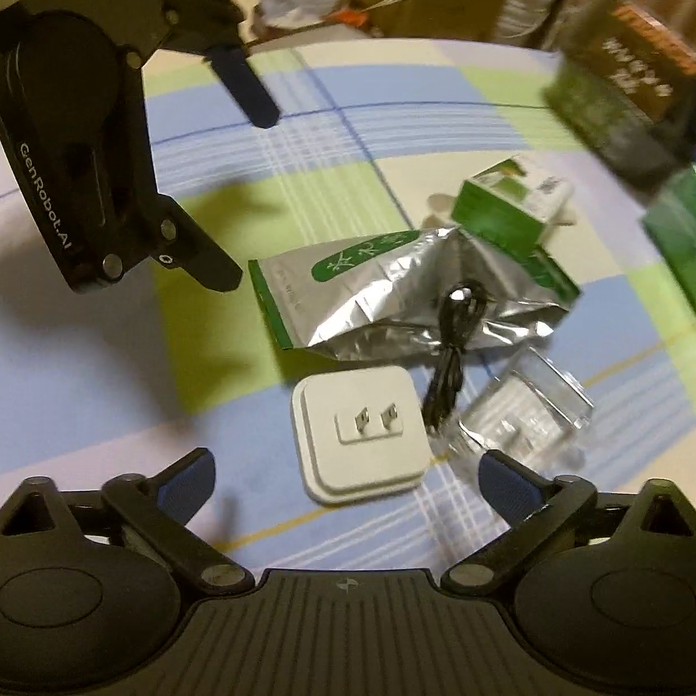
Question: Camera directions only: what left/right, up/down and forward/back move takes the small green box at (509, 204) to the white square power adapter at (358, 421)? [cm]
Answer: left by 9.0, down by 11.7, back by 3.8

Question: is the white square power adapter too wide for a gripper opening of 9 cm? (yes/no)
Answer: no

